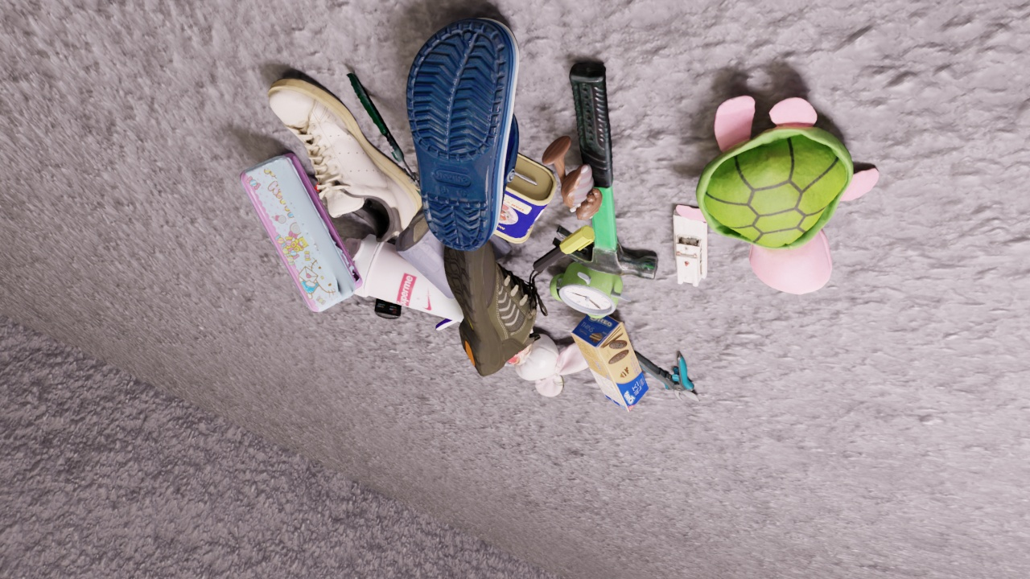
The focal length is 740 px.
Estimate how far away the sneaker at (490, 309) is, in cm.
97.7
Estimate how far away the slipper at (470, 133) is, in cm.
76.7
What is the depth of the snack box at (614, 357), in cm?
113.8
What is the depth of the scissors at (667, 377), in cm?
116.4
